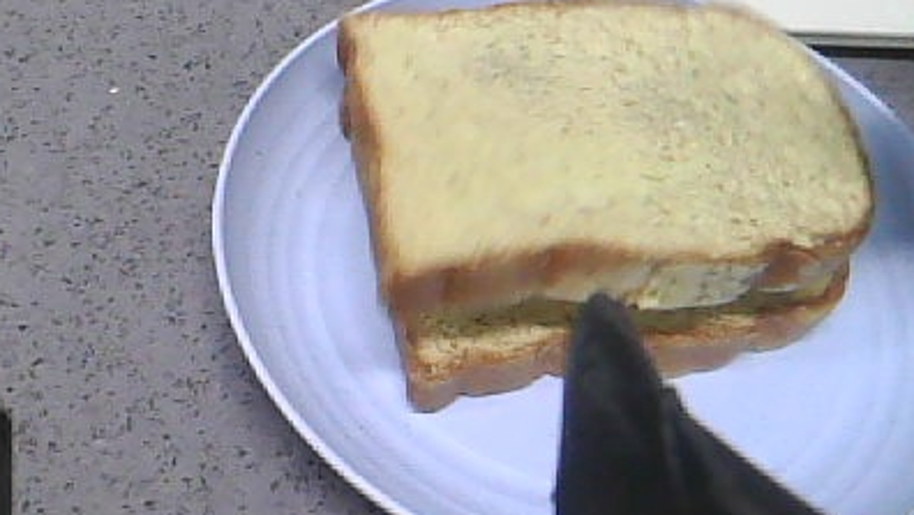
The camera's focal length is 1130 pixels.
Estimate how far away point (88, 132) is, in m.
0.392
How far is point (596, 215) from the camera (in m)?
0.295
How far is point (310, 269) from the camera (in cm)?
34.9
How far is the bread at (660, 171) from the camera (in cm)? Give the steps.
Actual size ~ 14.4 cm
Edge pixels: (369, 214), (860, 143)
Size in pixels = sqrt((860 - 369)**2 + (214 - 143)**2) = 496 px
Depth = focal length * actual size / size in pixels = 1130 * 14.4 / 496 = 32.8 cm
